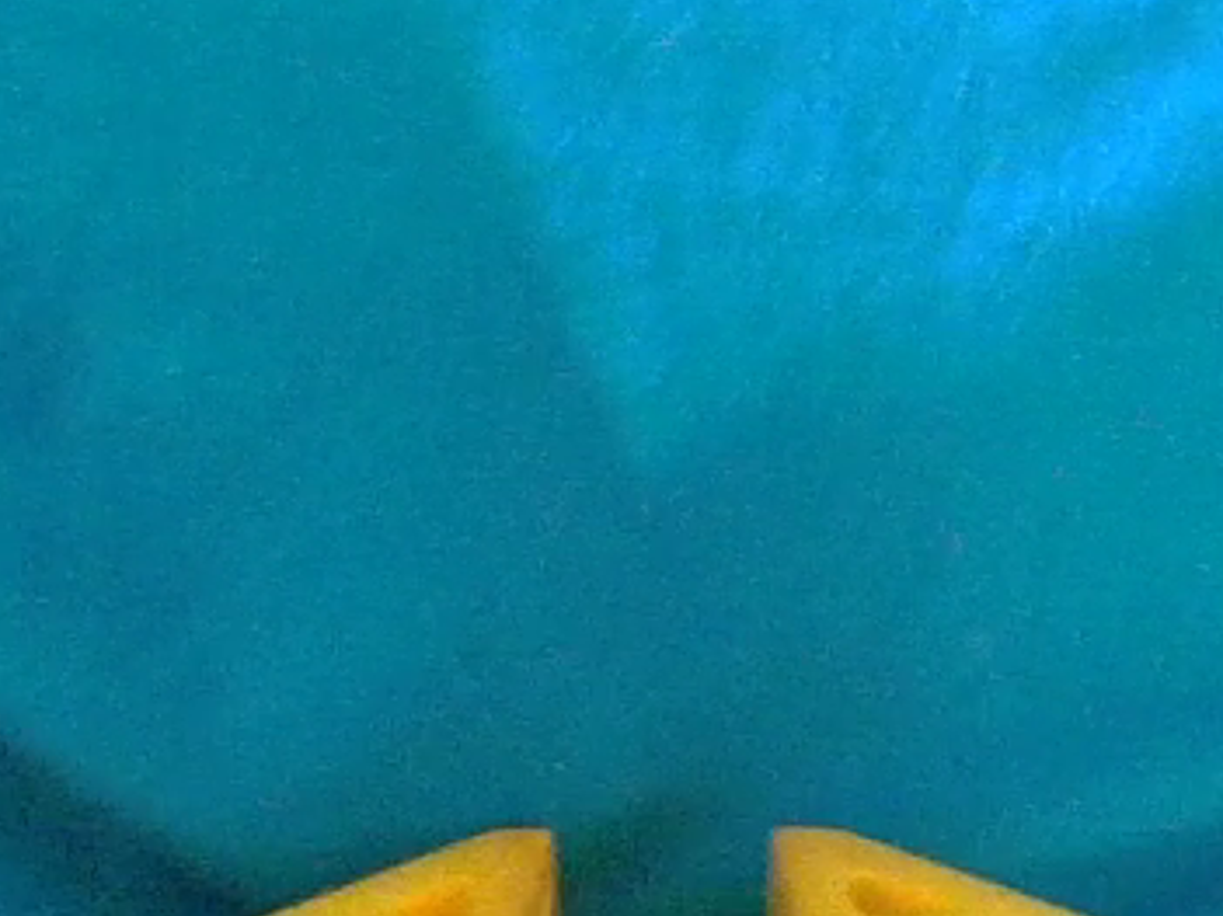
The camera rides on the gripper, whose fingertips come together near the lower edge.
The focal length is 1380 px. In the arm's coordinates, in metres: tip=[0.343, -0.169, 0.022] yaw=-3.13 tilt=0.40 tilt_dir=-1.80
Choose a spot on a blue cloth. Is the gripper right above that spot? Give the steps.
Blue cloth: pixel (660, 210)
Going straight down, the gripper lands at: (659, 901)
Offset right in the picture ~ 0.001 m
Offset up in the picture ~ 0.047 m
Picture right, in the arm's axes = (cos(yaw), sin(yaw)) = (cos(-3.13), sin(-3.13)) = (-1.000, -0.012)
Picture up, in the arm's axes = (-sin(yaw), cos(yaw)) = (0.012, -1.000)
Move = offset right * picture right + offset up * picture up = 0.001 * (-1.000, -0.012) + 0.047 * (0.012, -1.000) = (0.000, -0.047) m
Target = tip + move = (0.343, -0.169) + (0.000, -0.047) = (0.343, -0.216) m
Distance to move = sqrt(0.000**2 + (-0.047)**2) = 0.047 m
Lined up (within 0.02 m)? 0.047 >= 0.02, so no
